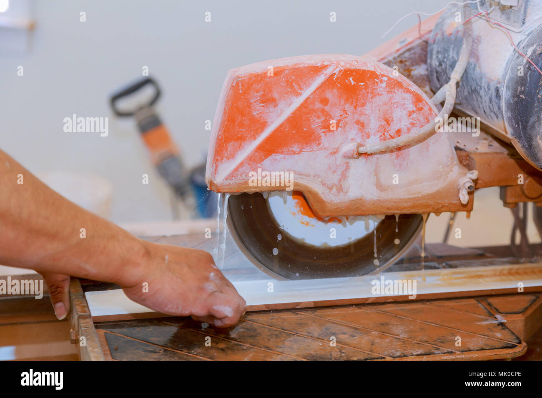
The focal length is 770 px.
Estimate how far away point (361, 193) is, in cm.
142.7
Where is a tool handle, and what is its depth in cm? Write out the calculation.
Location: (131, 91)
Edge pixels: (111, 108), (157, 84)
Span in pixels = sqrt((157 - 111)**2 + (108 - 84)**2) = 52 px
Real span ~ 14.6 cm
Distance from the camera = focal length * real span / span in pixels = 770 * 14.6 / 52 = 216.2 cm
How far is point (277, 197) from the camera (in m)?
1.515
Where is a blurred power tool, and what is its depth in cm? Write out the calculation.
Location: (157, 139)
Edge pixels: (129, 86), (191, 215)
Span in pixels = sqrt((191 - 129)**2 + (215 - 86)**2) = 143 px
Real span ~ 43.1 cm
Distance from the camera = focal length * real span / span in pixels = 770 * 43.1 / 143 = 232.1 cm
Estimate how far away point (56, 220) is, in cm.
114.0
